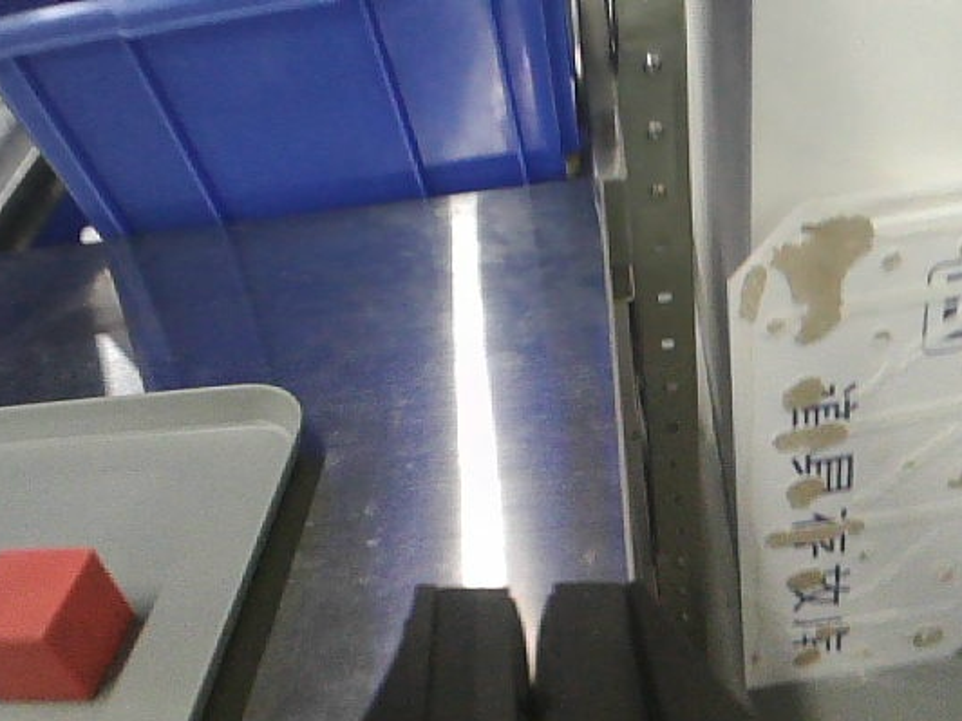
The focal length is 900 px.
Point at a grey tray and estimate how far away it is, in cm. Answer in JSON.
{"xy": [163, 479], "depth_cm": 36.9}
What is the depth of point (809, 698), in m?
1.103
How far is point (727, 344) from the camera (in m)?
0.845
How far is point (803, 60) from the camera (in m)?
0.708
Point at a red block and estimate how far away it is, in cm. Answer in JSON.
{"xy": [44, 622], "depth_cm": 27.1}
